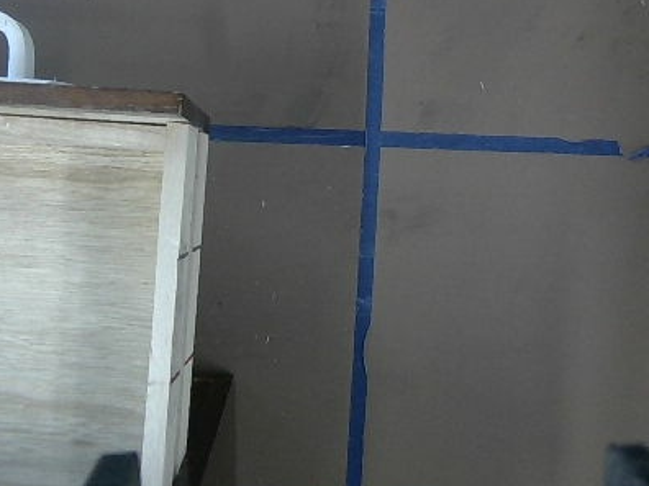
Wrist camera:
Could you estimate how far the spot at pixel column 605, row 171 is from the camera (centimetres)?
approx. 47.0 centimeters

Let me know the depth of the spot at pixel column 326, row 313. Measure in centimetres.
approx. 48.3 centimeters

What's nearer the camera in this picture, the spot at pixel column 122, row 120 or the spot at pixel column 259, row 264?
the spot at pixel column 122, row 120

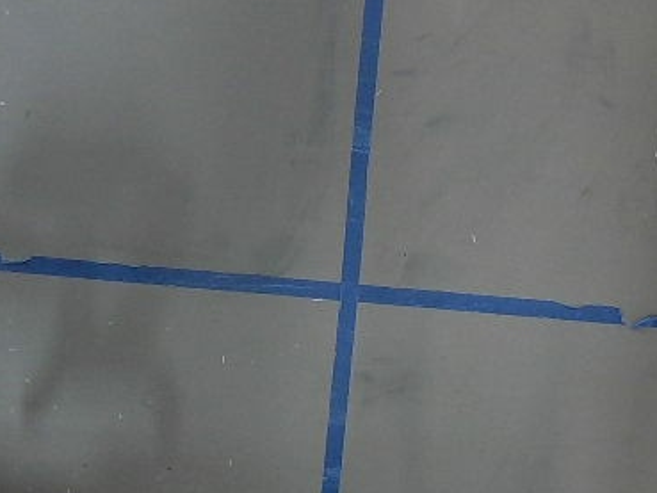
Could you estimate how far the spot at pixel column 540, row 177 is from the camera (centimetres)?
approx. 44.6 centimeters

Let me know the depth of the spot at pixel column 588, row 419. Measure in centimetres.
approx. 45.4 centimeters

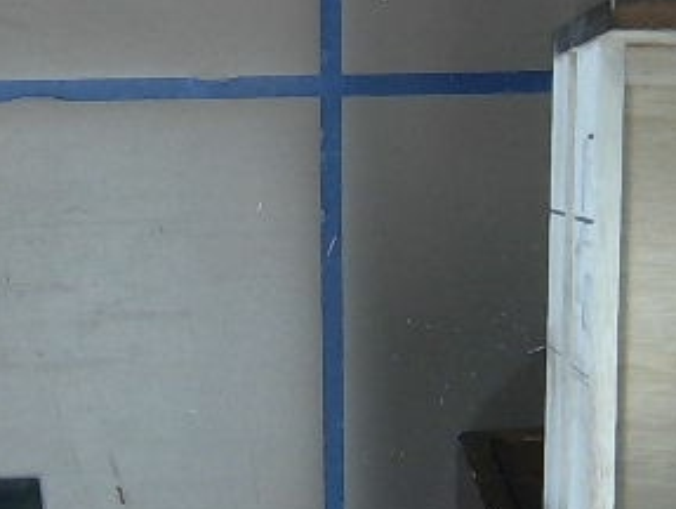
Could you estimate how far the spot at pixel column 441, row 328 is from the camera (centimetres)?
approx. 50.8 centimeters

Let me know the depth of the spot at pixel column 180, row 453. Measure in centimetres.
approx. 51.5 centimeters

